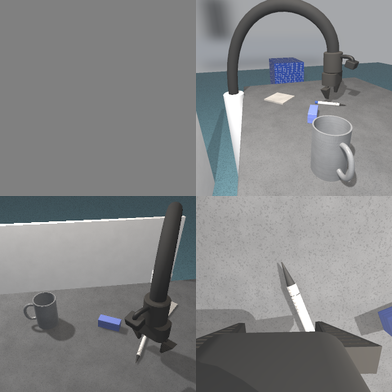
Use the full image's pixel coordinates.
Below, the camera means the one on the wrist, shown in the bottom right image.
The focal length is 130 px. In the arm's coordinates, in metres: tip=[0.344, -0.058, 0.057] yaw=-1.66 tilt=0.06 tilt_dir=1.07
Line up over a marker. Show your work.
Marker: pixel (297, 301)
Going straight down, the gripper lands at: (284, 314)
Error right in the picture ≈ 0.018 m
Error up in the picture ≈ 0.023 m
Picture right, in the arm's axes = (cos(yaw), sin(yaw)) = (cos(-1.66), sin(-1.66)) = (-0.089, -0.996)
Picture up, in the arm's axes = (-sin(yaw), cos(yaw)) = (0.996, -0.089)
Move = error right × picture right + error up × picture up = 0.018 × (-0.089, -0.996) + 0.023 × (0.996, -0.089) = (0.021, -0.020) m
New position = tip + move = (0.344, -0.058) + (0.021, -0.020) = (0.365, -0.078) m
Length of the move = √(0.021² + (-0.020)²) = 0.029 m
Lined up before the move (within 0.02 m)? 0.029 ≥ 0.02, so no
